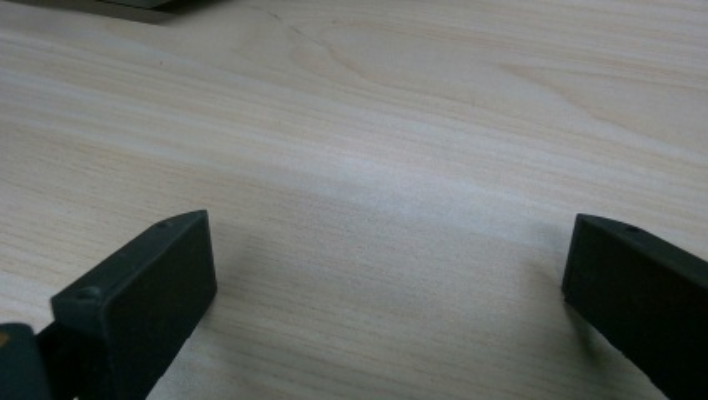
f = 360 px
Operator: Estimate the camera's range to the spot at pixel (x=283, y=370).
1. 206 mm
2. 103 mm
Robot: 2.
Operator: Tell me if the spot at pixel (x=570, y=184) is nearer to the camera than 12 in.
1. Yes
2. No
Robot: 1.
